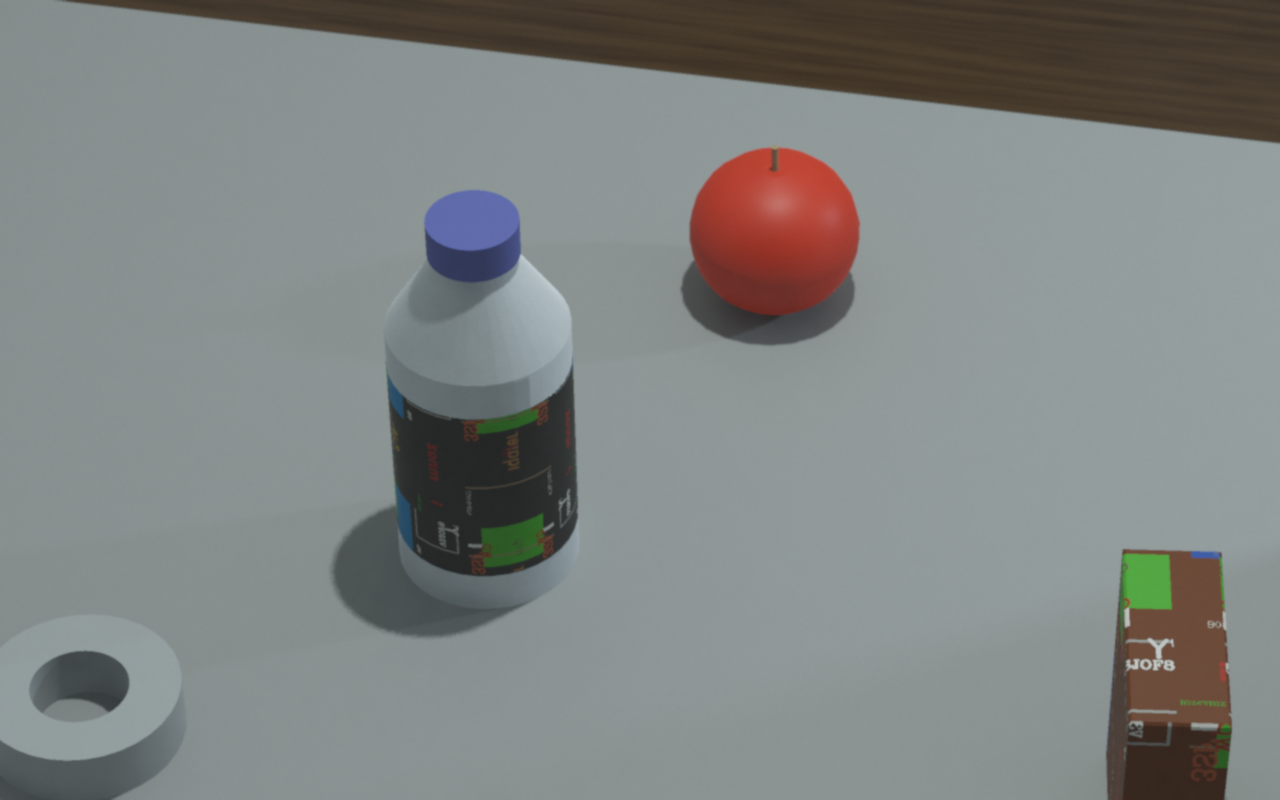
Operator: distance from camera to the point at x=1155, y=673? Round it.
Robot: 1.3 m
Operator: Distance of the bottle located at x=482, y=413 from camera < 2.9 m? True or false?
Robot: true
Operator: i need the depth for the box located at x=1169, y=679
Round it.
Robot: 1.3 m
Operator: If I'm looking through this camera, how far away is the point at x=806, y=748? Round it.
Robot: 1.4 m
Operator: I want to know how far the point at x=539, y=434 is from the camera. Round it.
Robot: 1.4 m
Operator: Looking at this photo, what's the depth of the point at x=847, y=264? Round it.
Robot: 1.5 m
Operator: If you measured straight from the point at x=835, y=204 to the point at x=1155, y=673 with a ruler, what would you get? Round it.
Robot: 0.3 m
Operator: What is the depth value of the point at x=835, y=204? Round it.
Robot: 1.5 m
